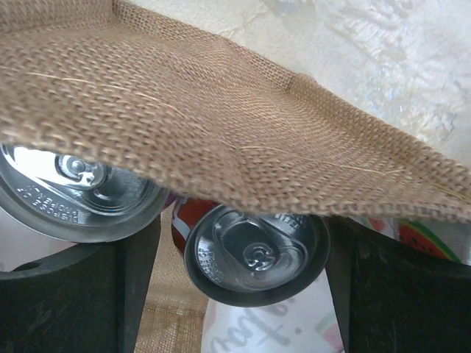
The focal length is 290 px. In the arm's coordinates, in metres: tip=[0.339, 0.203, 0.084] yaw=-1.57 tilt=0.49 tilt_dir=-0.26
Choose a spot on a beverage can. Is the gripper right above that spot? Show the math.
Beverage can: at (246, 260)
Where the gripper would land: (238, 211)
Error right in the image ≈ -0.002 m
Error up in the image ≈ 0.003 m
Image right, in the arm's axes = (cos(yaw), sin(yaw)) = (cos(-1.57), sin(-1.57)) = (0.001, -1.000)
Image up, in the arm's axes = (-sin(yaw), cos(yaw)) = (1.000, 0.001)
Move = error right · image right + error up · image up = -0.002 · (0.001, -1.000) + 0.003 · (1.000, 0.001) = (0.003, 0.002) m
Target = tip + move = (0.339, 0.203) + (0.003, 0.002) = (0.342, 0.205) m
Length of the move = √(0.003² + 0.002²) = 0.004 m
Lined up (within 0.02 m)? 0.004 < 0.02, so yes
